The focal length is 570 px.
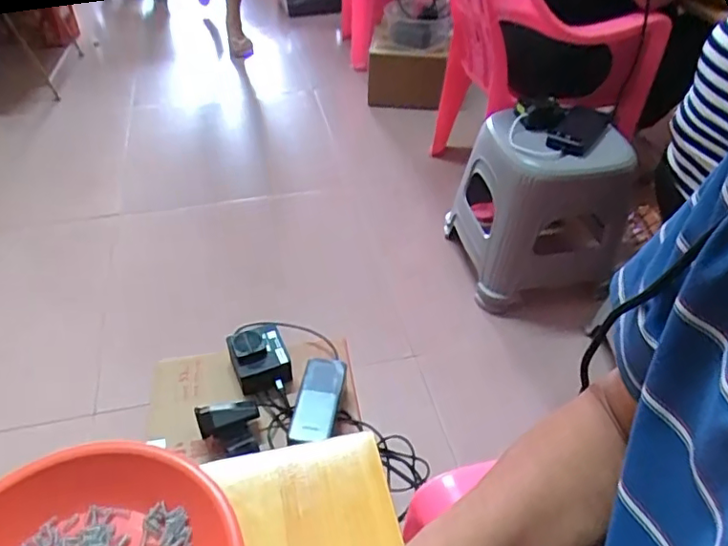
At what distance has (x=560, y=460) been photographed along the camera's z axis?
0.356 metres

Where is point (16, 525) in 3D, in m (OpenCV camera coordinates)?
(-0.223, 0.162, 0.364)

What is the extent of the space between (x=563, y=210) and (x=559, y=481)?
864mm

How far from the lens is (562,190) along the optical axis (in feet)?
3.612

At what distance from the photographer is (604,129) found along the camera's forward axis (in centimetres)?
113.4

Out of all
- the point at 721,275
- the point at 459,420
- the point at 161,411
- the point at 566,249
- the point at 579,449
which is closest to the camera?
the point at 721,275

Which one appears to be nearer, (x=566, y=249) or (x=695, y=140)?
(x=695, y=140)

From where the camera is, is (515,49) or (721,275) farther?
(515,49)

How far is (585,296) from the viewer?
1247 mm

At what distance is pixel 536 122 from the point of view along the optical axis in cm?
114.0

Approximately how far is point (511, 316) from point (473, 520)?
0.924m

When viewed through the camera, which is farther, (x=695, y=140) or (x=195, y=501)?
(x=695, y=140)

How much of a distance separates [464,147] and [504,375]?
0.958 metres

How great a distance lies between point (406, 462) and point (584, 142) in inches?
28.37

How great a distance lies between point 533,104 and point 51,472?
3.502 ft

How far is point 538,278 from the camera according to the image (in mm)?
1184

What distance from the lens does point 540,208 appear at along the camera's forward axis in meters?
1.097

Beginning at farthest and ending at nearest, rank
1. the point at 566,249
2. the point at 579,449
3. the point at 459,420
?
1. the point at 566,249
2. the point at 459,420
3. the point at 579,449

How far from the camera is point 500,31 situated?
4.101 ft

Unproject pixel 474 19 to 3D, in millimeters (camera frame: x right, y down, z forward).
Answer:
(241, -555, 1238)

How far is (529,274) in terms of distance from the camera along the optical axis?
117.1 centimetres

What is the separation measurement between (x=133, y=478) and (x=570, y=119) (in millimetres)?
1059

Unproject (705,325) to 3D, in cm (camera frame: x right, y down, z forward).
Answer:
(15.6, 2.4, 25.9)
